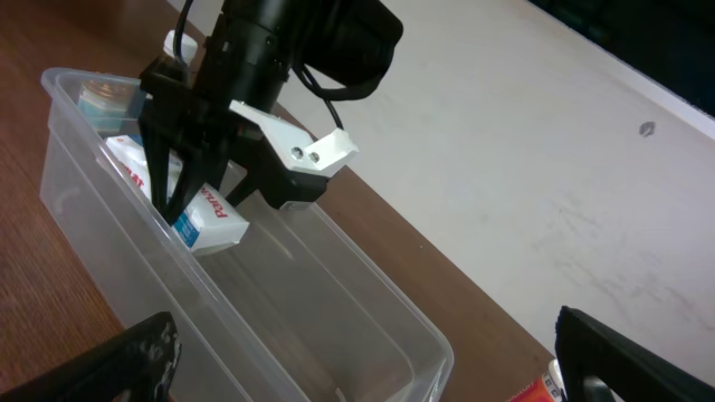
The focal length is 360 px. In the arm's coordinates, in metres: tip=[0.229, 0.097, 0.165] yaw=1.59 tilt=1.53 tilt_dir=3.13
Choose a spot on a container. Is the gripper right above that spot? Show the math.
Container: pixel (304, 329)
Spot straight below the gripper: below the picture
Gap right in the picture ≈ 0.057 m
Gap up in the picture ≈ 0.160 m
Picture right, in the arm's axes = (cos(yaw), sin(yaw)) = (cos(1.59), sin(1.59)) = (-0.019, 1.000)
Picture up, in the arm's axes = (-sin(yaw), cos(yaw)) = (-1.000, -0.019)
Move = gap right × picture right + gap up × picture up = 0.057 × (-0.019, 1.000) + 0.160 × (-1.000, -0.019) = (-0.161, 0.054) m
Goal = tip + move = (0.229, 0.097) + (-0.161, 0.054) = (0.068, 0.151) m
Length of the move = √((-0.161)² + 0.054²) = 0.170 m
Lined up (within 0.02 m)? 0.170 ≥ 0.02, so no
